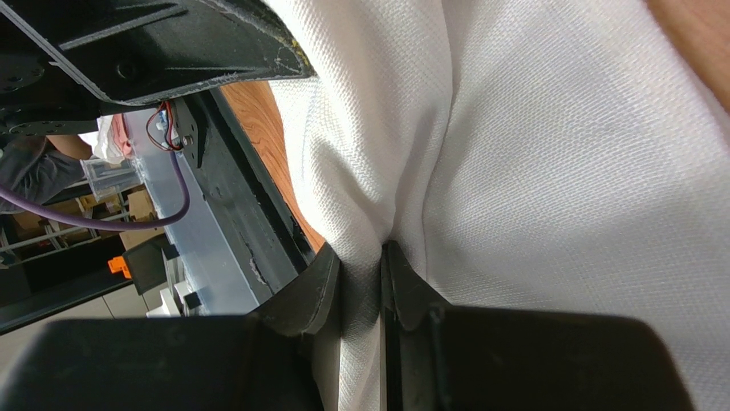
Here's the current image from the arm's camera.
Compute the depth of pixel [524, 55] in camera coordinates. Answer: 8.9 centimetres
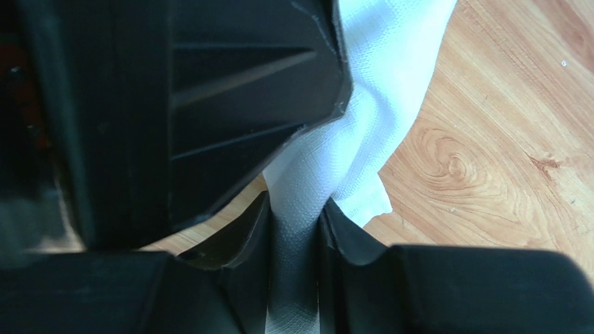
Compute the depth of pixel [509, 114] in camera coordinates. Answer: 17.1 centimetres
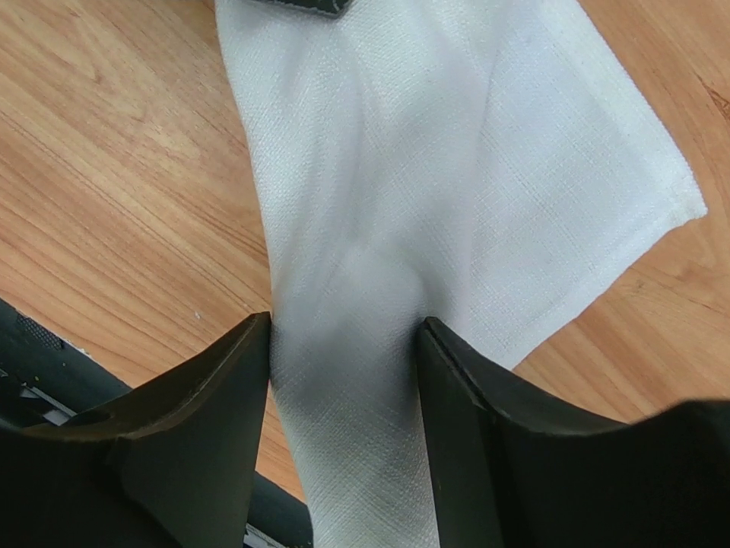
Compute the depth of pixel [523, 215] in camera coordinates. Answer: 15.7 centimetres
